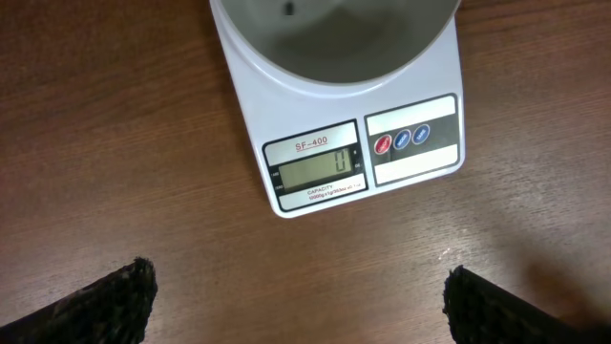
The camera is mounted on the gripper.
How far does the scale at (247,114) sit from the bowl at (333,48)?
roughly 2.7 inches
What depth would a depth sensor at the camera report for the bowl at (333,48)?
roughly 7.2 inches
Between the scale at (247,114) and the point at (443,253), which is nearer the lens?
the scale at (247,114)
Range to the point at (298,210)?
roughly 9.2 inches
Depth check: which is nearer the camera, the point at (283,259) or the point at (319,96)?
the point at (319,96)
